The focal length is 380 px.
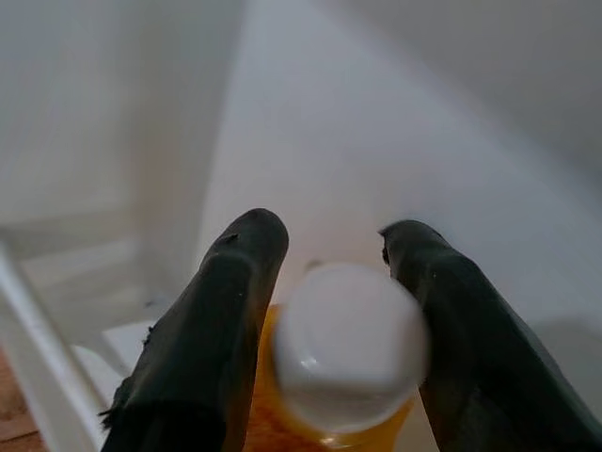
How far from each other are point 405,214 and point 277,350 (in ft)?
0.177

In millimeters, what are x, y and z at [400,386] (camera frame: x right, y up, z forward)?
(18, -30, 68)

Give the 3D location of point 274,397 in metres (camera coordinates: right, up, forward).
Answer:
(-0.005, -0.035, 0.075)

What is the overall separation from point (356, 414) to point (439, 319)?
0.023 m

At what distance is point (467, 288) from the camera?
0.070m

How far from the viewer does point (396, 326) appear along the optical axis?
0.070 metres

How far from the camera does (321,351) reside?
6.5 cm

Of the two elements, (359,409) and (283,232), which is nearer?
(359,409)

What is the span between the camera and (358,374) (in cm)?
6.5

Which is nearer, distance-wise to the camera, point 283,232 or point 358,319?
point 358,319

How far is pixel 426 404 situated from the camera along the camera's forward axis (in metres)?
0.075

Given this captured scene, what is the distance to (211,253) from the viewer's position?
0.264 ft

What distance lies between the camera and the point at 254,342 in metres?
0.071

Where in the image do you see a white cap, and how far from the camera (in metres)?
[348,344], 0.066 metres

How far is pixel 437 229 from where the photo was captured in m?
0.100

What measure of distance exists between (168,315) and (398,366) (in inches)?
1.65

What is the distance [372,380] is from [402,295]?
0.017 metres
